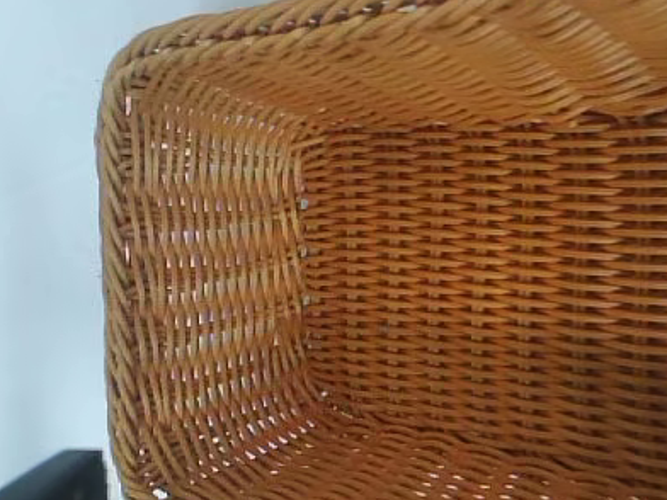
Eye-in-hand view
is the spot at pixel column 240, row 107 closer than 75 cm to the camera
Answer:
Yes.
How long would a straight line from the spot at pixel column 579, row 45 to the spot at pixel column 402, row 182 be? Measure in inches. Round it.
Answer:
5 in.
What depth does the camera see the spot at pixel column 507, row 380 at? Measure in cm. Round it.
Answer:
31 cm.
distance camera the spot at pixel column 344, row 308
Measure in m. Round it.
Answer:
0.36 m.
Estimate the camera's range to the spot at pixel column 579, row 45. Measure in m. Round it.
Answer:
0.23 m.
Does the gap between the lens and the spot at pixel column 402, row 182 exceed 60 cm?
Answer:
No.
